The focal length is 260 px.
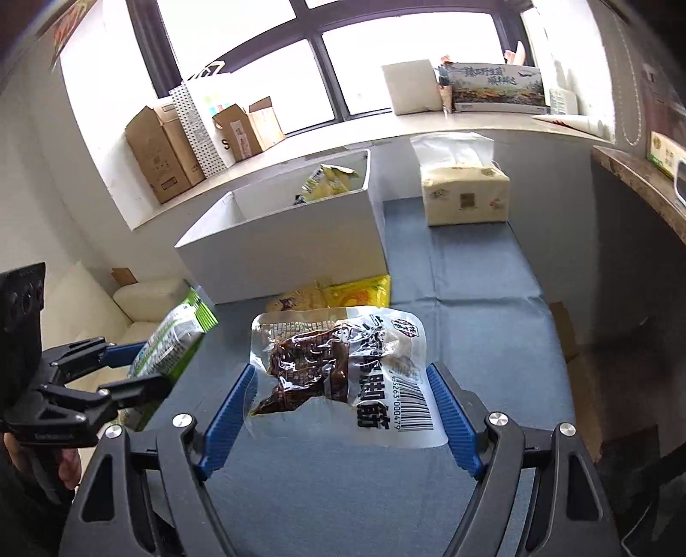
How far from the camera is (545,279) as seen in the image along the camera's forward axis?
1.691 feet

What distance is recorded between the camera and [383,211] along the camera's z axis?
0.47 metres

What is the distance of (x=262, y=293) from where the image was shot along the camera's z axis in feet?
1.22

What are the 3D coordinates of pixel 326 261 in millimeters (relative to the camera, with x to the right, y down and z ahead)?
(-15, -43, 322)

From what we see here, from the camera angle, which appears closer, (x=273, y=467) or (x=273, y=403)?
(x=273, y=403)

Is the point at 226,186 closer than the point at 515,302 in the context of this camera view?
No

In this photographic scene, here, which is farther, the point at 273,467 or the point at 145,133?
the point at 145,133

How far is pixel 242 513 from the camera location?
0.16 metres

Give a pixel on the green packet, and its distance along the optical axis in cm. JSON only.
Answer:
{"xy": [176, 339], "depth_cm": 14.5}

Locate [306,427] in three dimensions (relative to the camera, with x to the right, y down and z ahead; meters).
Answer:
(-0.013, 0.054, 0.099)

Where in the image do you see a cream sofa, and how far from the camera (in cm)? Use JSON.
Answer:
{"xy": [142, 300], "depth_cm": 91.0}

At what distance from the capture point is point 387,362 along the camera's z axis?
10.4 cm

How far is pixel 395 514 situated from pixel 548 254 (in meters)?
0.62

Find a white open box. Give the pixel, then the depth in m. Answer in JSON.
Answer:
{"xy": [279, 249], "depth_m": 0.315}

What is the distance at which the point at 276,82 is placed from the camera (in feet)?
2.62

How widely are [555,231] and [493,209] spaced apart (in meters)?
0.27

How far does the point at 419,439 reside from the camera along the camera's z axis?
0.273ft

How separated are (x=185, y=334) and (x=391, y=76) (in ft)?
2.77

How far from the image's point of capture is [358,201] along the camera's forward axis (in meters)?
0.26

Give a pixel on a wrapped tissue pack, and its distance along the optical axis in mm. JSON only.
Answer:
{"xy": [465, 193], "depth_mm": 329}

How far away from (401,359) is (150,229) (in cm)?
94.9
